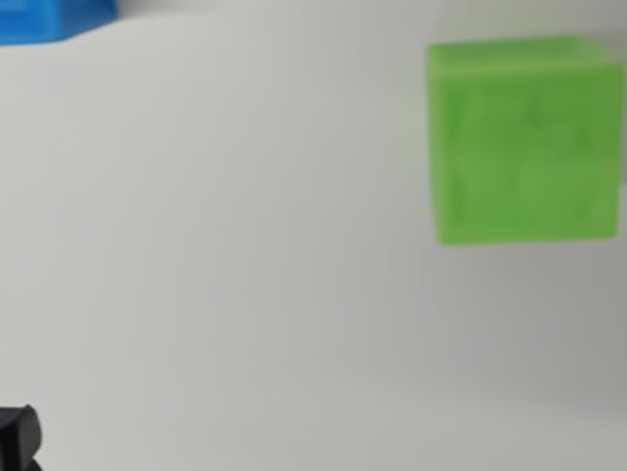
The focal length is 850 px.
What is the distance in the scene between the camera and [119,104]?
0.992 feet

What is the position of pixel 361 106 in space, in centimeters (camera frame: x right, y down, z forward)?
(1.7, -4.5, 29.5)

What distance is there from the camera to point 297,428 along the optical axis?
0.34m

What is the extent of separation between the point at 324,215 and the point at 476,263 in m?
0.06

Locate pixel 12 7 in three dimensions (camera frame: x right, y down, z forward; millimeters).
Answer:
(-84, -64, 247)

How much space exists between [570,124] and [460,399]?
0.433 ft

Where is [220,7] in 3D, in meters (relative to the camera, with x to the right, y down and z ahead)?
(-0.031, -0.077, 0.288)

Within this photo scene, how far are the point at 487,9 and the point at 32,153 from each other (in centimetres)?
16.6

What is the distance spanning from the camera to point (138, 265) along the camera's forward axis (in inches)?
12.67

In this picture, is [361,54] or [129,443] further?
[129,443]

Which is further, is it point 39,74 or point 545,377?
point 545,377

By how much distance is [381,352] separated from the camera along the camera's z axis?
325 millimetres

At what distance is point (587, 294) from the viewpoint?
1.016ft

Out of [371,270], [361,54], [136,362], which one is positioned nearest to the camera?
[361,54]

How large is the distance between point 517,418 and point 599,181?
122 mm

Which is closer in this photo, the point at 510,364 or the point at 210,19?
the point at 210,19

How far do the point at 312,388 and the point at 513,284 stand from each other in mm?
88

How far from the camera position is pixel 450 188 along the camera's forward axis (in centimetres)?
25.1

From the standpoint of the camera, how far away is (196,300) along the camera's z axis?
32.4 centimetres

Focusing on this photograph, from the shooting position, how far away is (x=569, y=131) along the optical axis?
0.790 feet

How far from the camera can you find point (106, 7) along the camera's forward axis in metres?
0.28

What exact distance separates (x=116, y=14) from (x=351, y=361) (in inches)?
5.93

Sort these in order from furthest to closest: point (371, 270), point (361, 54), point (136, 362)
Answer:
point (136, 362)
point (371, 270)
point (361, 54)
